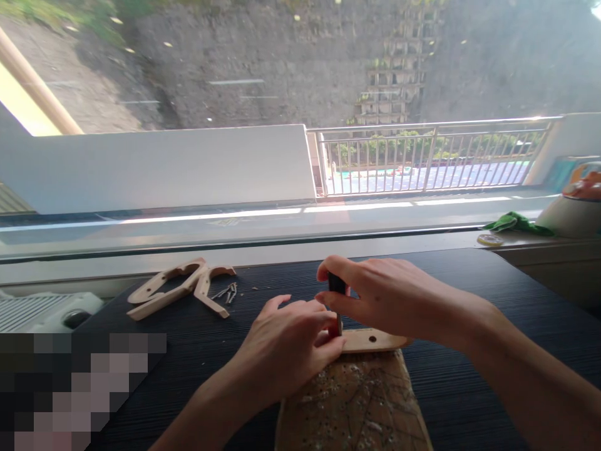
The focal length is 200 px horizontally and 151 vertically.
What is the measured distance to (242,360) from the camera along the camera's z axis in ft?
0.56

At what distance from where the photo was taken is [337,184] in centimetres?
277.8

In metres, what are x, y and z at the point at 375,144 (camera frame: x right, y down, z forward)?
(0.982, -1.424, 2.500)

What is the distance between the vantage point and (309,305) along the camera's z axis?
0.23m

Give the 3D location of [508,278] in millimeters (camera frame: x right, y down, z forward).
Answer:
(377, 129, 293)

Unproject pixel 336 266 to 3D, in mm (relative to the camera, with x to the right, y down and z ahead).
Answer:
(32, 48, 172)

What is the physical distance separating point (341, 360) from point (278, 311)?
101 mm

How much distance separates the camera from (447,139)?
2.31 meters

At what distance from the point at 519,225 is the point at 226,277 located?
2.446 feet

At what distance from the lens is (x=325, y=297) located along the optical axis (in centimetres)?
18.0

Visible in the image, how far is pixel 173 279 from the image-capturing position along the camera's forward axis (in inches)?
19.22

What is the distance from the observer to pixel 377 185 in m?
2.69

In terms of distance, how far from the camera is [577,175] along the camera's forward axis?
366mm

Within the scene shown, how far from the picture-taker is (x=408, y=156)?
2.56 meters

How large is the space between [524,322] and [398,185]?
2.85m
